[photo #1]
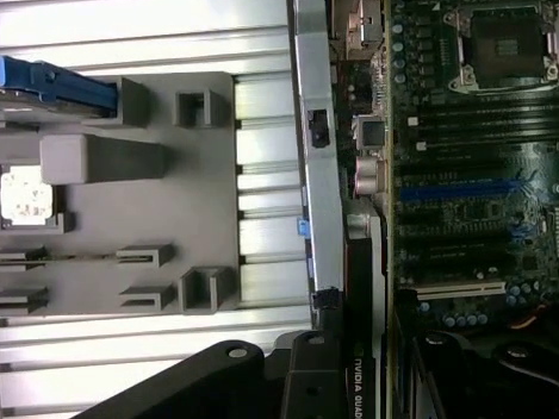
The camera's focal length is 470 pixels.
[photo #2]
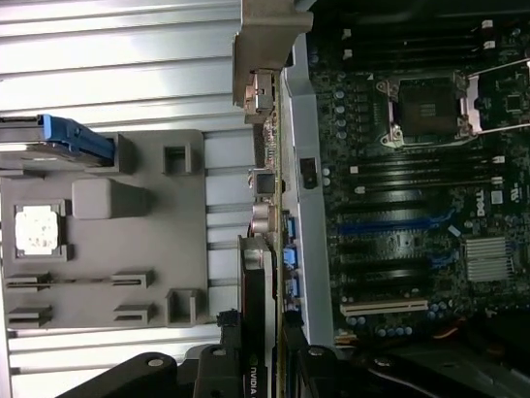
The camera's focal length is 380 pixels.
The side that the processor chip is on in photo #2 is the right.
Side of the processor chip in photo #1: left.
